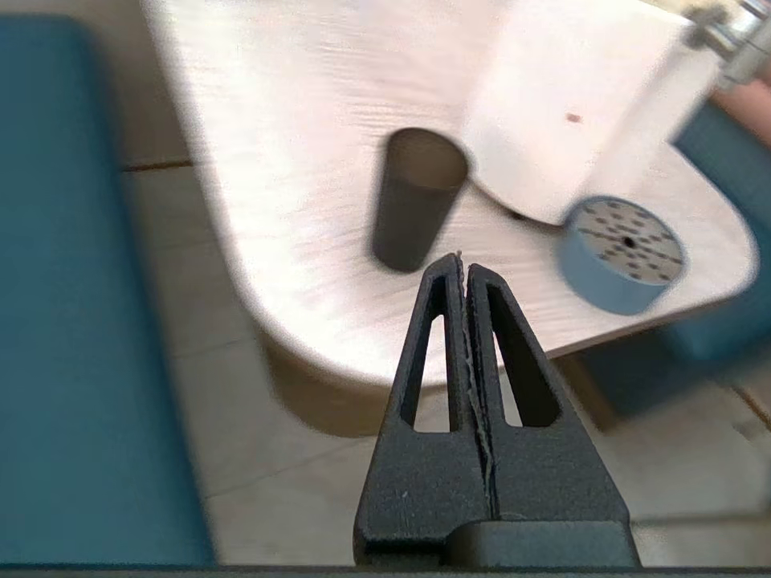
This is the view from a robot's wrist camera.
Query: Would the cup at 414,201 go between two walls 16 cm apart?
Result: yes
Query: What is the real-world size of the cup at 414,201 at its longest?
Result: 12.9 cm
